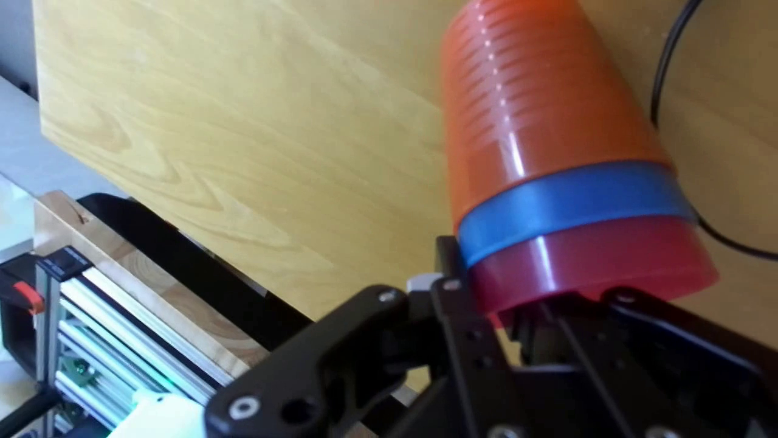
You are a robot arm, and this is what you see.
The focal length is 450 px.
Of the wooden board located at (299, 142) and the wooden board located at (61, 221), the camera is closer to the wooden board located at (299, 142).
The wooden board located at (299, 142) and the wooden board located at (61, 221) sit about 39.2 cm from each other.
